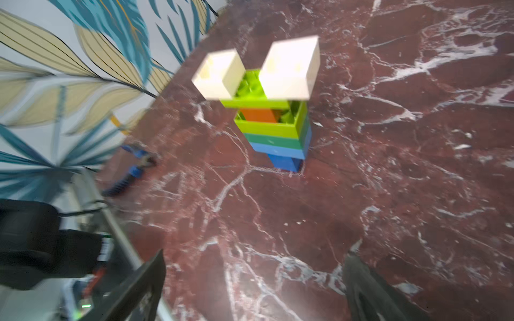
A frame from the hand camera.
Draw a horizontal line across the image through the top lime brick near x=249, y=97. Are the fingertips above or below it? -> below
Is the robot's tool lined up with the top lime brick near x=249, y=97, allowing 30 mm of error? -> no
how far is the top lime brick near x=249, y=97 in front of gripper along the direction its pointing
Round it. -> 4 in
